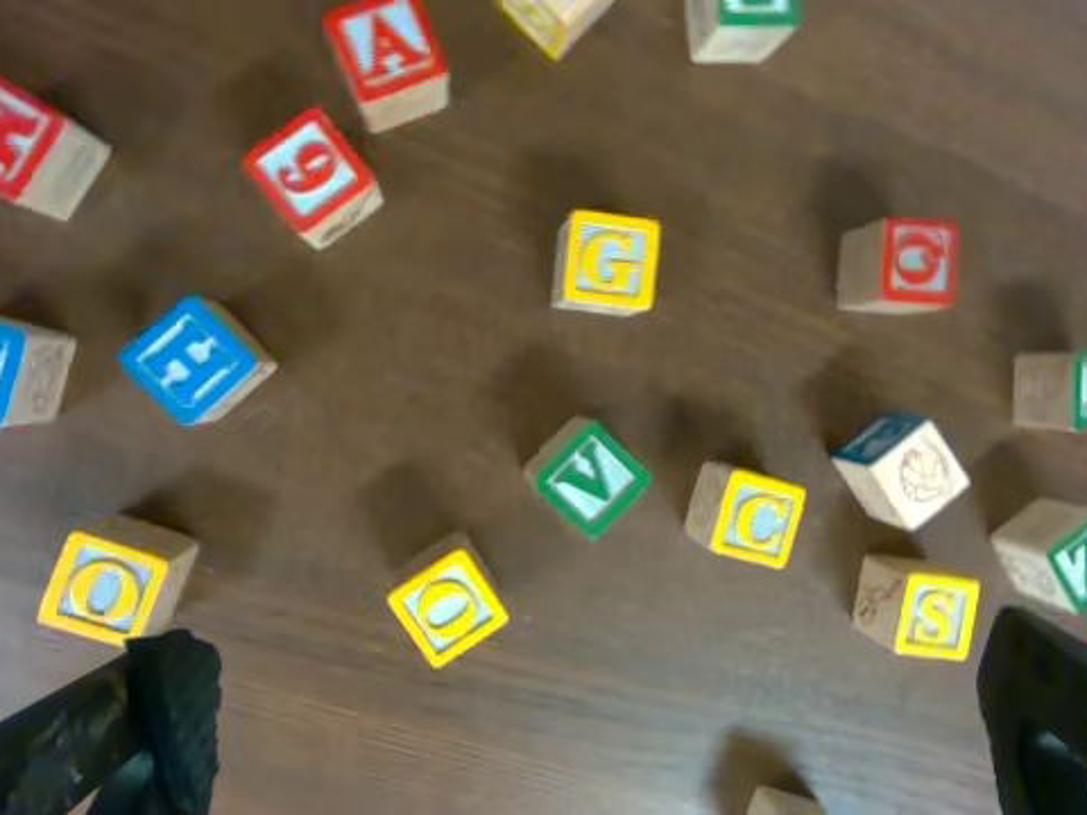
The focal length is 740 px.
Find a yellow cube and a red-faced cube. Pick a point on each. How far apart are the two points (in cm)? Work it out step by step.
Yellow cube: pixel (608, 241), depth ≈ 24.6 cm
Red-faced cube: pixel (306, 168), depth ≈ 23.1 cm
Difference across the image ≈ 9.8 cm
Depth difference = 24.6 − 23.1 = 1.5 cm
Straight-line distance = √(difference across the image² + depth difference²) = √(9.8² + 1.5²) = 9.9 cm
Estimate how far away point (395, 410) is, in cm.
26.7
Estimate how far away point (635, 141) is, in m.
0.283
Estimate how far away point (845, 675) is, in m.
0.301
